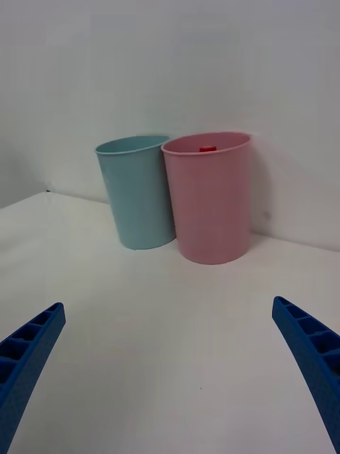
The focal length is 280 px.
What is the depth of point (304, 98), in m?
0.455
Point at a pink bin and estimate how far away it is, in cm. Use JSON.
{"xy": [210, 202], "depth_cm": 48.0}
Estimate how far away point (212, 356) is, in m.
0.369
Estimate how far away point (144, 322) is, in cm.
43.8
